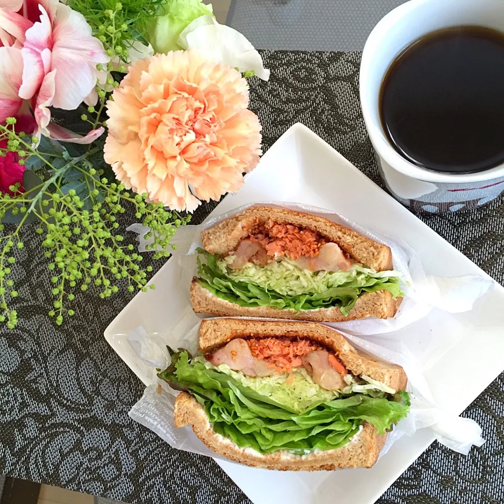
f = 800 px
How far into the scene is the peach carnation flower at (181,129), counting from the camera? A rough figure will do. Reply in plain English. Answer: About 33 centimetres from the camera.
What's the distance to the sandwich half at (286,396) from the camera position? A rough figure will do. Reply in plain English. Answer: It's about 44 centimetres away.
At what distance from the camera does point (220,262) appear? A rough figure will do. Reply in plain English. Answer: About 46 centimetres.
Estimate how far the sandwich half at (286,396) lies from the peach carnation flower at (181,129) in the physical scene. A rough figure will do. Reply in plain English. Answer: approx 18 centimetres
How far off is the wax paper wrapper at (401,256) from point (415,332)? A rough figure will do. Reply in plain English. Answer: My estimate is 5 centimetres.
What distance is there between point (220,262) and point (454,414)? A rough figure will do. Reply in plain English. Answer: Best guess: 15 centimetres.
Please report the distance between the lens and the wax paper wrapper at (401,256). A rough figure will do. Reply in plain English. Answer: 44 centimetres, roughly.
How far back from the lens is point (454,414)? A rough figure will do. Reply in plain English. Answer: Depth: 44 centimetres.
